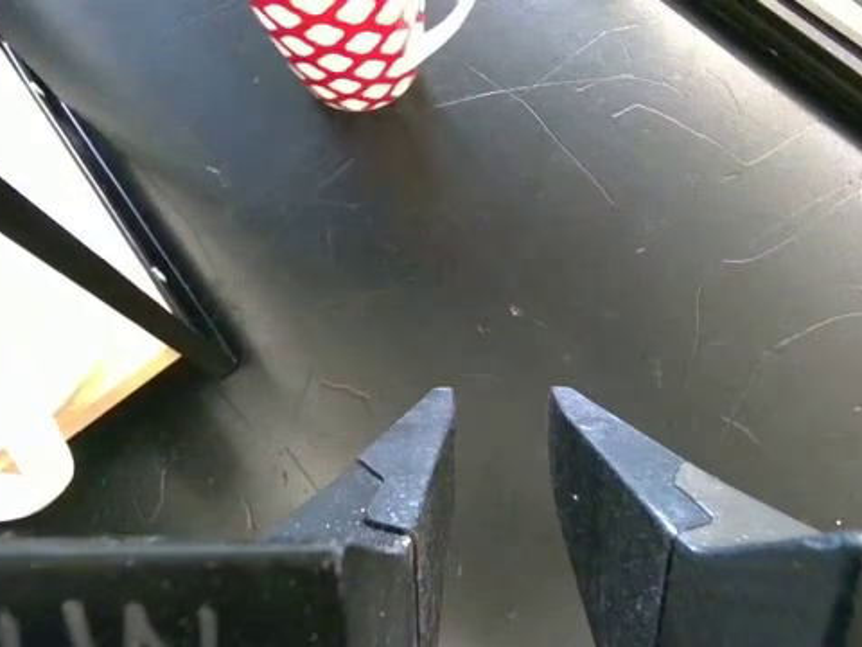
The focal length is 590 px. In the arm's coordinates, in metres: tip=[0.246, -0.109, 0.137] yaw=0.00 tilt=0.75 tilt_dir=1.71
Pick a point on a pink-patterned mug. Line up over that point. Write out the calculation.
Pink-patterned mug: pixel (356, 44)
Spot straight below the gripper: (527, 499)
Gap right in the image ≈ -0.064 m
Gap up in the image ≈ 0.179 m
Image right, in the arm's axes = (cos(yaw), sin(yaw)) = (cos(0.00), sin(0.00)) = (1.000, 0.000)
Image up, in the arm's axes = (-sin(yaw), cos(yaw)) = (0.000, 1.000)
Move = gap right × image right + gap up × image up = -0.064 × (1.000, 0.000) + 0.179 × (0.000, 1.000) = (-0.064, 0.179) m
New position = tip + move = (0.246, -0.109) + (-0.064, 0.179) = (0.182, 0.070) m
Length of the move = √((-0.064)² + 0.179²) = 0.190 m
Lined up already (within 0.02 m)? 0.190 ≥ 0.02, so no
